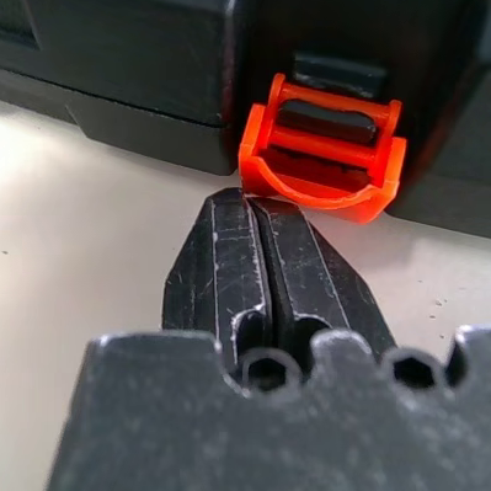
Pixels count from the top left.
Q: Camera-to-orange latch near (x=320, y=150) range in centimeters? Leave out the unit.
A: 9.1
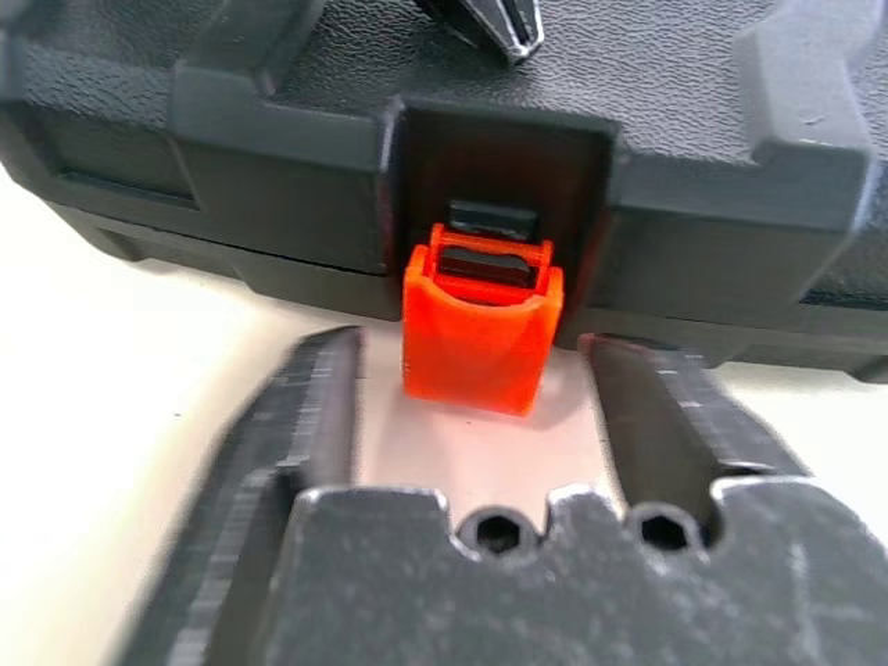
Q: Camera-to-orange latch near (x=480, y=323) range in centimeters? Leave out the unit.
A: 10.0
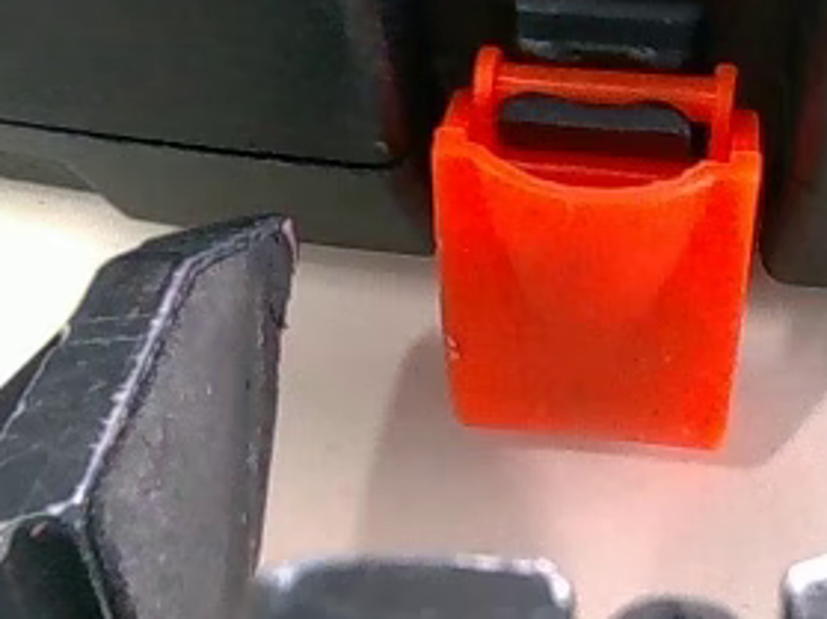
Q: Camera-to-orange latch near (x=600, y=265) range in centimeters? Leave out the unit.
A: 10.5
